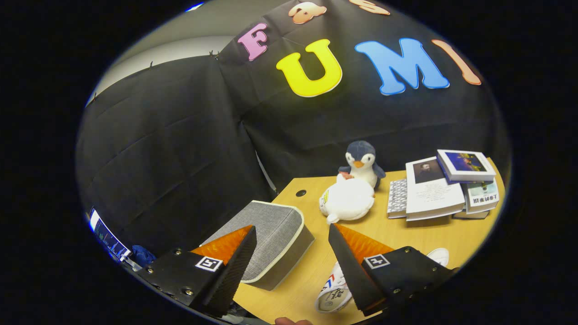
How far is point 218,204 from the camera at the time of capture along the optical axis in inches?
36.08

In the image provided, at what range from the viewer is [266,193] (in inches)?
48.07

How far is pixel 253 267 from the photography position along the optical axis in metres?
0.23

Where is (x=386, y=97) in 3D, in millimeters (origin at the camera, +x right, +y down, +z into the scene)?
(384, -306, 445)

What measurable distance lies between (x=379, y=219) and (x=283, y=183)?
85.7 centimetres

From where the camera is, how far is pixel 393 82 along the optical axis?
0.39m

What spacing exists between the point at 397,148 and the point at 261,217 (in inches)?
24.13

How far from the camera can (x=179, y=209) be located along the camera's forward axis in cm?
70.2

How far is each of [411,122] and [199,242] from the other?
1398mm

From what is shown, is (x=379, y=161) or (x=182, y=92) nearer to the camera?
(x=379, y=161)

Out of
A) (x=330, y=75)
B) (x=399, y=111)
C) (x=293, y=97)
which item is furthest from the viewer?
(x=293, y=97)

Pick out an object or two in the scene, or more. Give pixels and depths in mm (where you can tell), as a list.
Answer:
- plush penguin (362, 162): 441 mm
- wooden table (420, 230)
- white shoe (334, 289)
- grey fabric storage box (270, 239): 282 mm
- white plush toy (347, 201): 403 mm

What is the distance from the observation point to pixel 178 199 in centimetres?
71.5

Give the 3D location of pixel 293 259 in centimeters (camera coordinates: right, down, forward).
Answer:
(0.9, 30.3, 32.7)

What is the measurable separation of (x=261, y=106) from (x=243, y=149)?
415 mm

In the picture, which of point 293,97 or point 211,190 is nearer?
point 293,97

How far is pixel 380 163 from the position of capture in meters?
0.60

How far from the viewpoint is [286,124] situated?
33.00 inches
